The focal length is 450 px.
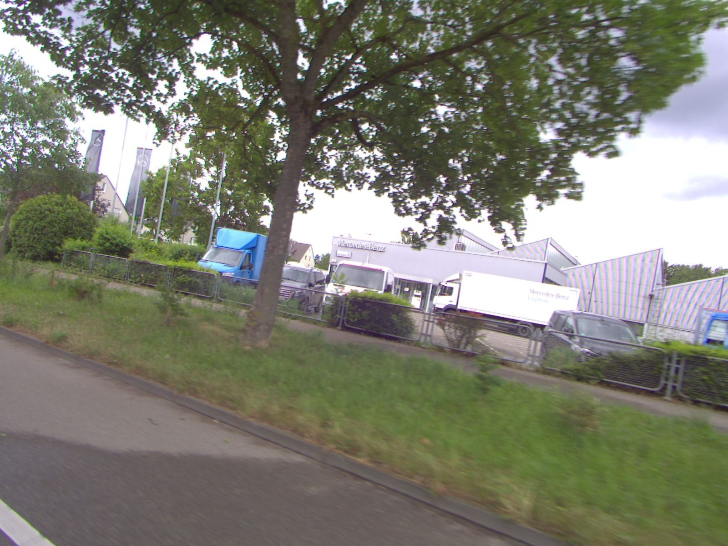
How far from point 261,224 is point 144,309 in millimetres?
19541

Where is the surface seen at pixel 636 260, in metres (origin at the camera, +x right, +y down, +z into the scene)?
(23.60, -1.01, 39.31)

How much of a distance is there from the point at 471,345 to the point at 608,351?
2.81 m

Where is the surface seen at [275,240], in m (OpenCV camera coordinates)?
(-1.43, -0.51, 7.26)

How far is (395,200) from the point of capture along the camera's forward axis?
9.82 meters

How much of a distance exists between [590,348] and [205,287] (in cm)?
1213

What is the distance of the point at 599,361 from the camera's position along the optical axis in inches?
359

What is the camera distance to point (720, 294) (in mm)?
35938

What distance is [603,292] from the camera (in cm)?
4045

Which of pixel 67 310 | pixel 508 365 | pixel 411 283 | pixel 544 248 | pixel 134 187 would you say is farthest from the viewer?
pixel 544 248

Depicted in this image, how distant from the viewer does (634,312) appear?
128 feet

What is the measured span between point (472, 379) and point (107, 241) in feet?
58.4

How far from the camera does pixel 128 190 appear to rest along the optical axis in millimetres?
29639

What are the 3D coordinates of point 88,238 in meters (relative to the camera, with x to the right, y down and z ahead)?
(-13.31, -1.61, 21.50)

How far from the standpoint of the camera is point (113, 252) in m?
19.3

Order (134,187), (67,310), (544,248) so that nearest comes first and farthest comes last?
(67,310) < (134,187) < (544,248)

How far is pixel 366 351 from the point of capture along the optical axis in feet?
26.4

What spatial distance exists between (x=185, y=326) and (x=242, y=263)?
40.7ft

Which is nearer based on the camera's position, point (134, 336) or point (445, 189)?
point (134, 336)

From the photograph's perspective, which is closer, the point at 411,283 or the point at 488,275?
the point at 488,275

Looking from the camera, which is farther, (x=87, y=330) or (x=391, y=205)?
(x=391, y=205)

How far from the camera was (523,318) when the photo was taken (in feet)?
96.2

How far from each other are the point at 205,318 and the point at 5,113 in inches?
286
